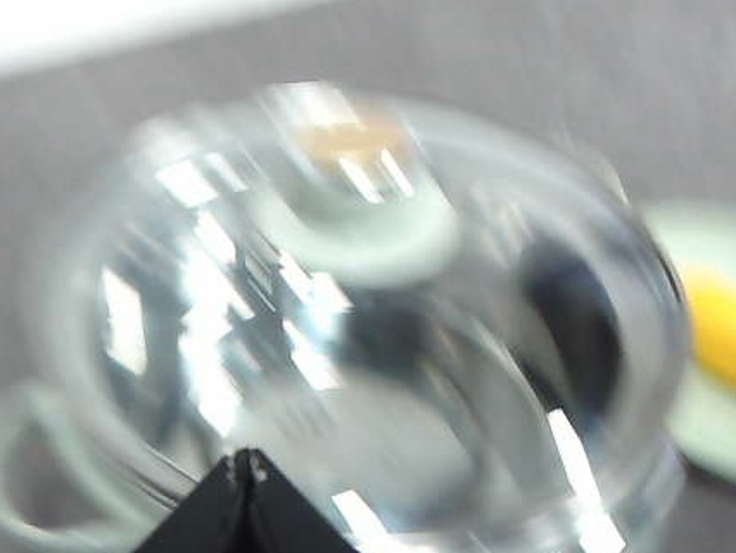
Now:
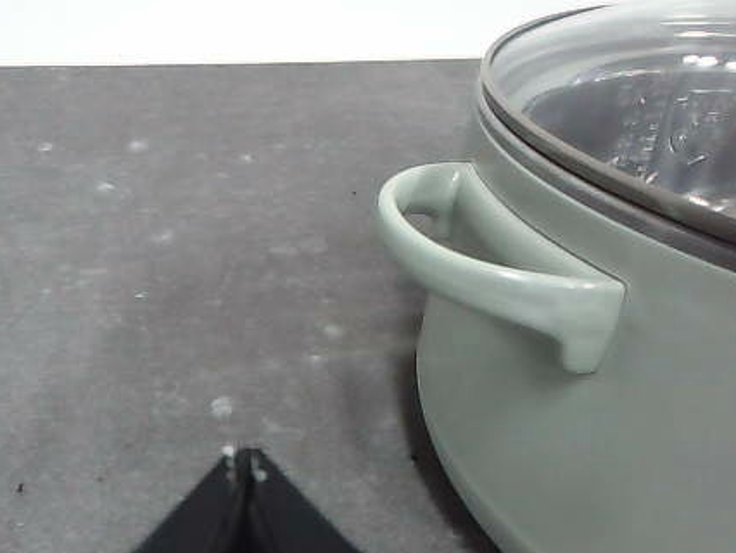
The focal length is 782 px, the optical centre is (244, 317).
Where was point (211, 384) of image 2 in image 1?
out of view
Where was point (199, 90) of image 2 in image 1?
out of view
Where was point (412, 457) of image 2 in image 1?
out of view
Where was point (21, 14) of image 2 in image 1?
out of view
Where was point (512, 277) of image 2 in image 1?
[64, 536]
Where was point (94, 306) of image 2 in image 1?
out of view
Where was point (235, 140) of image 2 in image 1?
out of view
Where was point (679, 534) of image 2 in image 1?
out of view
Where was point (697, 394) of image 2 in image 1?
out of view
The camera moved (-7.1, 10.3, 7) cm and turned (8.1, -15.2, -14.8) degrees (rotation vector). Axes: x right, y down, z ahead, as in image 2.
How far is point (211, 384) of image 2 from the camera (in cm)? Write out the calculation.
Match in image 1: out of view, so can't triangulate
Estimated depth ≈ 33.6 cm
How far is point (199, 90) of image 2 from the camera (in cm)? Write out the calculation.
Match in image 1: out of view, so can't triangulate
Estimated depth ≈ 67.0 cm
